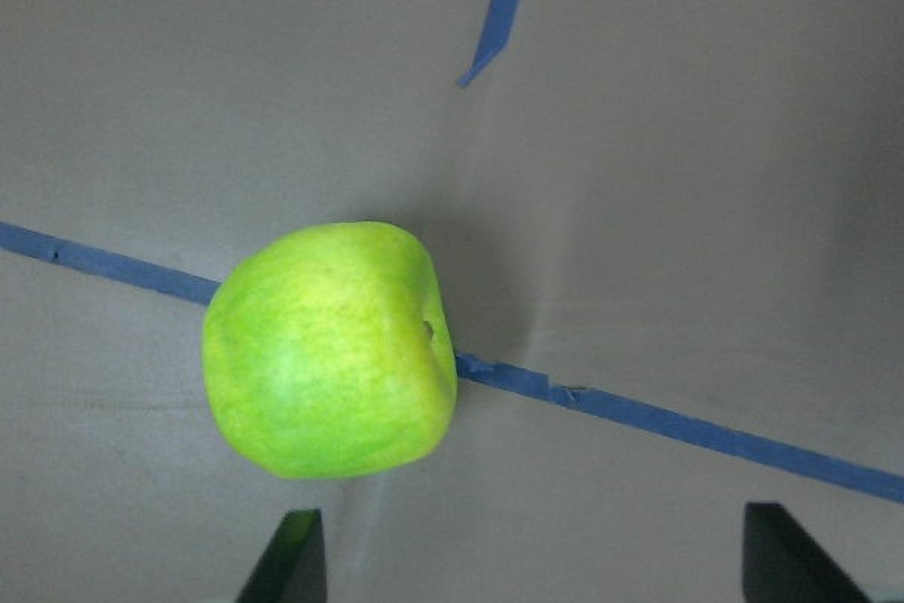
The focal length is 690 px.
Question: How far is it, along the gripper's heading, from the fingertips to the apple? Report lengths in millimeters. Roughly is fine. Number only.
Answer: 27

Question: Side offset from my fingertips to the apple? Report lengths in millimeters. Roughly is fine. Number only. Count right as positive.
Answer: -51

Question: For the apple, give the up-or-down offset from the gripper's boresight in the wrist image. Report lengths in millimeters. Roughly is fine. Number only. Use signs: + is down.
Answer: -32

